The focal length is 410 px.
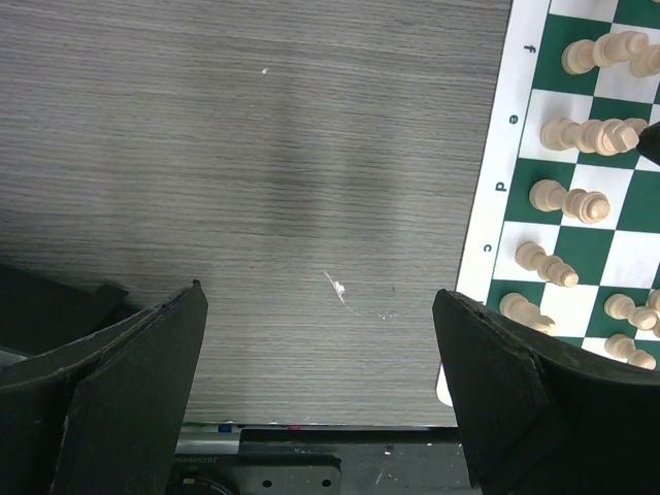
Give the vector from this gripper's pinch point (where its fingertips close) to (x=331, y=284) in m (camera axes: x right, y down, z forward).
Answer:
(0.004, 0.002, 0.094)

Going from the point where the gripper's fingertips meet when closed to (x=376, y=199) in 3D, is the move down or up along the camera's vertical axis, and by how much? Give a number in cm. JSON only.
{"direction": "up", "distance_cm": 4.7}

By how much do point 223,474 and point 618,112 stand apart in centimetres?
33.0

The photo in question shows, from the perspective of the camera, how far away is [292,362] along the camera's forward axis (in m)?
0.256

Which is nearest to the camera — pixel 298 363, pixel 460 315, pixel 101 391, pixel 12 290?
pixel 101 391

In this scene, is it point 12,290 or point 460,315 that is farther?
point 12,290

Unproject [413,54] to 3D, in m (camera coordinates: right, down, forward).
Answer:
(0.043, -0.102, 0.210)

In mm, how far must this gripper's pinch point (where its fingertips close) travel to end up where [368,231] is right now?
94

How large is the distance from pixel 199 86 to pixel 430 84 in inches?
4.76

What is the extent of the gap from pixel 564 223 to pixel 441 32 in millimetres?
133

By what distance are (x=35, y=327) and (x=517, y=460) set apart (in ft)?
0.638

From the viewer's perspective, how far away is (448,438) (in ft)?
0.937

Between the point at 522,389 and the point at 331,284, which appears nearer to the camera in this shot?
the point at 522,389

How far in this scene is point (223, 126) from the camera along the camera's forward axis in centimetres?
21.2

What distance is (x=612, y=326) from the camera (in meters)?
0.267

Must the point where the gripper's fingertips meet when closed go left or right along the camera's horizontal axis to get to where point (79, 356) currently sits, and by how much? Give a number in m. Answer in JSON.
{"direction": "left", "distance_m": 0.048}

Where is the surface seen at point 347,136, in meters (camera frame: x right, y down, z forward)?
(0.009, -0.061, 0.219)

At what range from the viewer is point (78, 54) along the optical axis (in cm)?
19.7

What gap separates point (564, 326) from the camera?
0.867ft

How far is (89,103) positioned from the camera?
203 millimetres

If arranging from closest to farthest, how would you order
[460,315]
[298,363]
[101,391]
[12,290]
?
[101,391] → [460,315] → [12,290] → [298,363]

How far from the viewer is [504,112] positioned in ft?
0.728

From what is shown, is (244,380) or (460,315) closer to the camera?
(460,315)

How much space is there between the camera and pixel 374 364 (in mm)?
262

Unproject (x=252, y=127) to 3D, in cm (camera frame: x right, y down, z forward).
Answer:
(-4.2, -6.5, 21.4)

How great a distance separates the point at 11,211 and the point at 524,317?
0.960 feet

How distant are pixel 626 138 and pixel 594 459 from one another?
0.163 metres
